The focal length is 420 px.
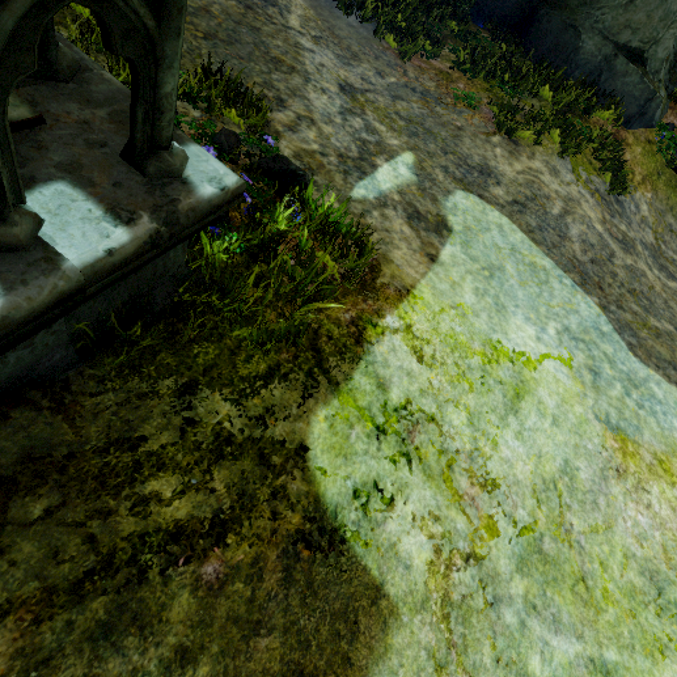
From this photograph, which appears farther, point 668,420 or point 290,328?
point 668,420

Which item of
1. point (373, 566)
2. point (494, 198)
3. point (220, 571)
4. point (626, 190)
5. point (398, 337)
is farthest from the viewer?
point (626, 190)

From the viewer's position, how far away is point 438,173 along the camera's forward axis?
221 inches

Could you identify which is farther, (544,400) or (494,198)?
(494,198)

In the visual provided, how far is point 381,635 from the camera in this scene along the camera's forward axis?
2210 mm

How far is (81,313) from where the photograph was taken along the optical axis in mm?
1938

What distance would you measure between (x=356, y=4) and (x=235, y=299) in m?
7.51

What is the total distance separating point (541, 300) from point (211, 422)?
4105mm

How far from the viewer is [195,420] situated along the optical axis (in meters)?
2.23

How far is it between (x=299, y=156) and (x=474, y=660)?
427cm

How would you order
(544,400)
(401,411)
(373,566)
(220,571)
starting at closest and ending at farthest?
(220,571) → (373,566) → (401,411) → (544,400)

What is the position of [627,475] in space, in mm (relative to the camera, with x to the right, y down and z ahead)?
(2570, 1214, 3761)

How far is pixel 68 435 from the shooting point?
190cm

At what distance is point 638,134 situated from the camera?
28.8 feet

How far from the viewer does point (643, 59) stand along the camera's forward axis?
8.01 metres

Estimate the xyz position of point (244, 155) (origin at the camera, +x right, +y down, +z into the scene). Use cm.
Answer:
(-85, -167, 373)

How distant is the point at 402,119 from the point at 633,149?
5735 mm

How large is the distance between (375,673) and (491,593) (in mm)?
914

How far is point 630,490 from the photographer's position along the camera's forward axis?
12.0 ft

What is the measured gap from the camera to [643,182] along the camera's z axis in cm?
840

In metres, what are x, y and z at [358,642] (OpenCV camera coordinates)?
(0.10, 1.50, 2.15)

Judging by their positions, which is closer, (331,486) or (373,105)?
(331,486)

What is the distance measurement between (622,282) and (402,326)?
455 cm
